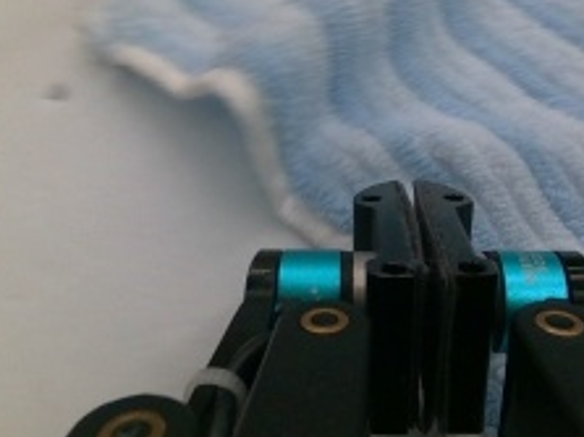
distance from camera to the spot at pixel 464,150? -> 12.3cm
ok so the spot at pixel 561,69 and the spot at pixel 564,310, which one is further away from the camera in this shot -> the spot at pixel 561,69
At what distance from the camera does the spot at pixel 14,126 appear? -> 15.2cm
how far away is the spot at pixel 459,124 from the camera in this shot -> 12.8cm
Which is the more faraway one, the spot at pixel 517,139 or the spot at pixel 142,82? -> the spot at pixel 142,82
